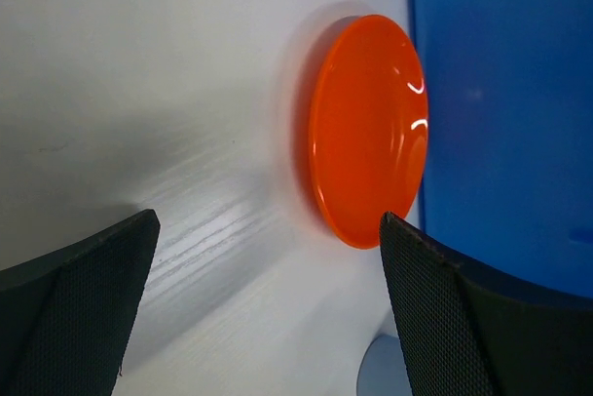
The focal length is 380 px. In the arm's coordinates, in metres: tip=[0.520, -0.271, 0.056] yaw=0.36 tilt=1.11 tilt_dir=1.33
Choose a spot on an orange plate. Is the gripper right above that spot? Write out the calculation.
Orange plate: pixel (369, 108)
Going straight down, the gripper lands at: (208, 209)
Offset right in the image ≈ 0.129 m
Offset up in the image ≈ 0.057 m
Image right, in the arm's axes = (cos(yaw), sin(yaw)) = (cos(0.36), sin(0.36)) = (0.936, 0.352)
Image up, in the arm's axes = (-sin(yaw), cos(yaw)) = (-0.352, 0.936)
Move = offset right × image right + offset up × image up = 0.129 × (0.936, 0.352) + 0.057 × (-0.352, 0.936) = (0.101, 0.099) m
Goal = tip + move = (0.520, -0.271) + (0.101, 0.099) = (0.621, -0.172) m
Length of the move = √(0.101² + 0.099²) = 0.141 m
Lined up (within 0.02 m)? 0.141 ≥ 0.02, so no
